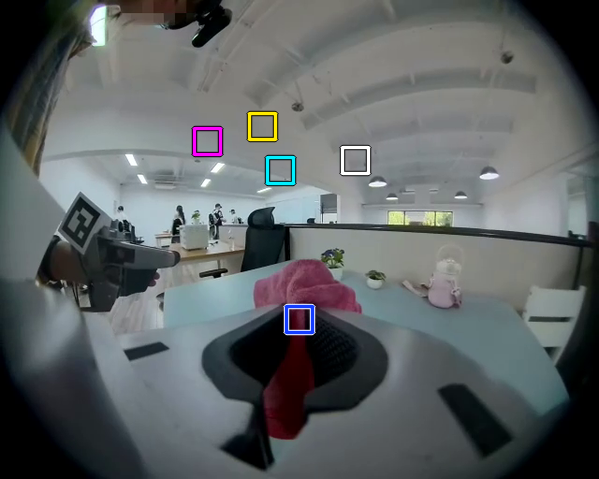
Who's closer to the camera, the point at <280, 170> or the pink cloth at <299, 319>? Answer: pink cloth at <299, 319>
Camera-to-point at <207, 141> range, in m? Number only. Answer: 1.90
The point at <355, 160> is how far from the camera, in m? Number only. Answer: 4.46
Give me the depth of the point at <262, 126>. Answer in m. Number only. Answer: 2.51
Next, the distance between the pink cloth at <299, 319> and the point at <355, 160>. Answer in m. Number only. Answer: 5.53
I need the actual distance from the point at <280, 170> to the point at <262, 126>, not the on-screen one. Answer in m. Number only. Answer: 1.08
